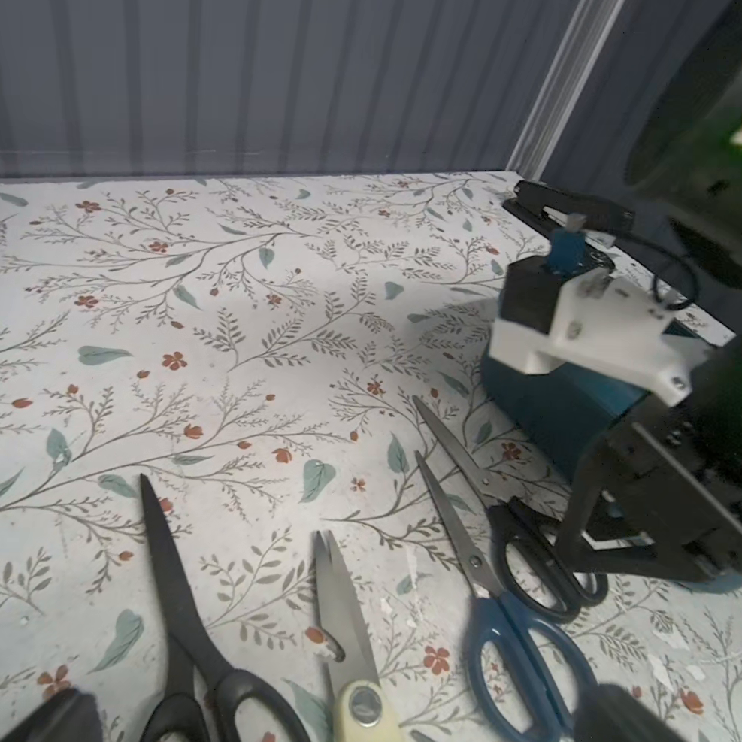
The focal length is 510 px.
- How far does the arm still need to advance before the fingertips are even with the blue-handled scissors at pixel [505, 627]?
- 126 mm
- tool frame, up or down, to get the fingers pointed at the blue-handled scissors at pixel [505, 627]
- down
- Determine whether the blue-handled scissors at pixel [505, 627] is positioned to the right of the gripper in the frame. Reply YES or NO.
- YES
